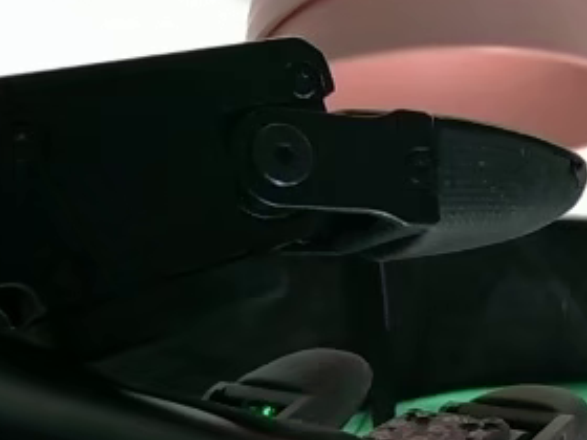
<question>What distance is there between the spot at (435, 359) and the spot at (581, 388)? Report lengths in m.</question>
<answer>~0.144 meters</answer>
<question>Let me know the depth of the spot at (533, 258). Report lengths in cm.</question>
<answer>~76.1 centimeters</answer>
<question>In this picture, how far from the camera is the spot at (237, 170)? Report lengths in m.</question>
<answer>~0.088 meters</answer>
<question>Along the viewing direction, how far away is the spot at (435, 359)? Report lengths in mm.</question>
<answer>~782 millimeters</answer>
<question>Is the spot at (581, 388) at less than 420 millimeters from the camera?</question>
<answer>No</answer>
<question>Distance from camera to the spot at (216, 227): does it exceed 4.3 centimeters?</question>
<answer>Yes</answer>
